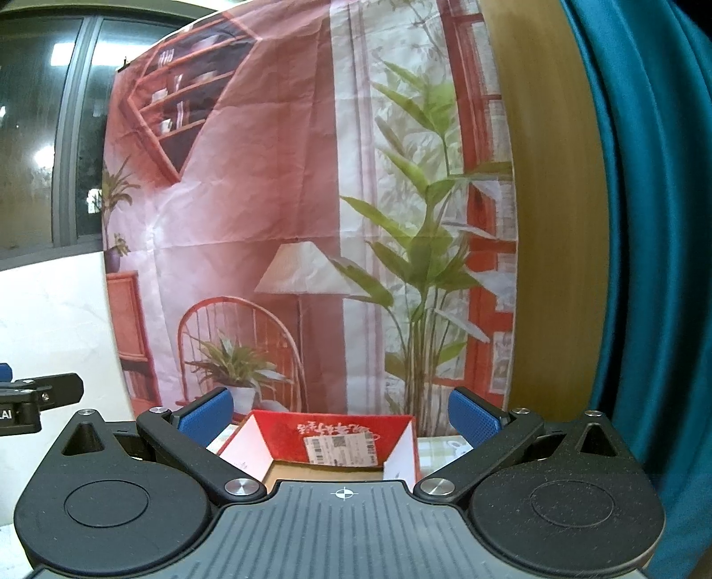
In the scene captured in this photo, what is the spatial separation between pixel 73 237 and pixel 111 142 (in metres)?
0.475

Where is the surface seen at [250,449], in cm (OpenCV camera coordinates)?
(-16.7, 25.6, 56.5)

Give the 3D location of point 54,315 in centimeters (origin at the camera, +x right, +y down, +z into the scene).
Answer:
(-107.8, 1.6, 90.7)

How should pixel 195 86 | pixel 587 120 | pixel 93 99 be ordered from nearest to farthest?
pixel 587 120
pixel 195 86
pixel 93 99

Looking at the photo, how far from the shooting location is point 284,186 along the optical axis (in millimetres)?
744

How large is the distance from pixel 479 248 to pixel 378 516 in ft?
2.295

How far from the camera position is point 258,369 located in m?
0.873

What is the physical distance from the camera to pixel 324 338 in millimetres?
802

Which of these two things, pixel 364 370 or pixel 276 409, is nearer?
pixel 364 370

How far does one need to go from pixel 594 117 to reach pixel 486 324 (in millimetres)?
600

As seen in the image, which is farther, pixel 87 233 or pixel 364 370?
pixel 87 233

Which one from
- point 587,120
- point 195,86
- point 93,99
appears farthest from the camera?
point 93,99

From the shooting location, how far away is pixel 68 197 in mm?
1005

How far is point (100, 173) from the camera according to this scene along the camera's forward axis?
111.2 cm

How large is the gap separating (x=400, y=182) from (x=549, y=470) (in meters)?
0.703

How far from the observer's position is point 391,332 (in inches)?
29.76

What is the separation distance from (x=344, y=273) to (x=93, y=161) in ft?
4.272

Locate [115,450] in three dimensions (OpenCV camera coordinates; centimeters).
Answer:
(-5.2, 3.3, 5.9)

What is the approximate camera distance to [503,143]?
1.956 feet

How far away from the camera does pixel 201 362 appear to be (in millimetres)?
923

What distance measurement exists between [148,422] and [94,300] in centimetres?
133.2

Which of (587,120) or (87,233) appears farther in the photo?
(87,233)

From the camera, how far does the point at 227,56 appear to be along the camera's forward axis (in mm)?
691
